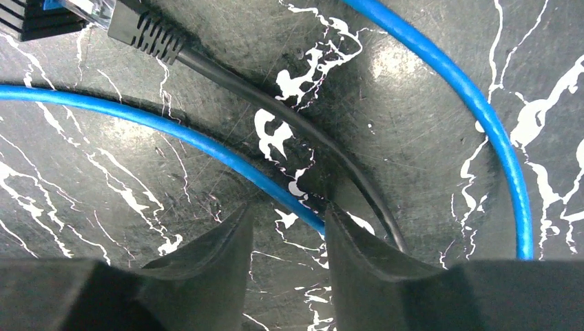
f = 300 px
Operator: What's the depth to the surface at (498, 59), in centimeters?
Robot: ~10.8 centimeters.
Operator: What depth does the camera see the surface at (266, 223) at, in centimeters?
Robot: ~16.5 centimeters.
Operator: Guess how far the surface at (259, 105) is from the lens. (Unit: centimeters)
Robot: ~11.9 centimeters.
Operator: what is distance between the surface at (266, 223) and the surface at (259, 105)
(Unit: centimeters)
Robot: ~7.2 centimeters.
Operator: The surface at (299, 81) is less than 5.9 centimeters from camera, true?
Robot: No.
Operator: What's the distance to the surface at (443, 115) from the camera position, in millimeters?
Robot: ~122 millimeters.
